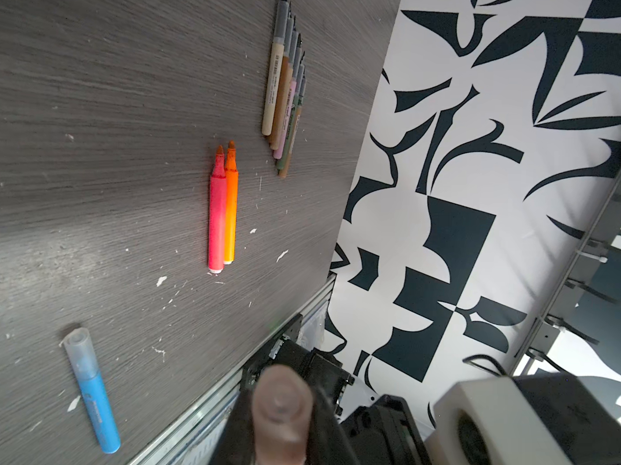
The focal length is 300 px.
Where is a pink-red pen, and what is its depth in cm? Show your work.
Location: (216, 180)
Edges: (216, 273), (219, 146)
Apparent size = √((219 − 216)² + (273 − 146)²) = 127 px
Actual size ≈ 11.9 cm
Depth = focal length × actual size / apparent size = 300 × 11.9 / 127 = 28.1 cm
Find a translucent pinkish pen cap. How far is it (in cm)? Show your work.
Location: (281, 406)
Edges: (253, 420), (308, 428)
Apparent size = √((308 − 253)² + (428 − 420)²) = 56 px
Actual size ≈ 1.4 cm
Depth = focal length × actual size / apparent size = 300 × 1.4 / 56 = 7.5 cm
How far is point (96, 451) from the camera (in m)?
0.260
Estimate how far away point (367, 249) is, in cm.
74.5
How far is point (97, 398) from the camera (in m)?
0.224
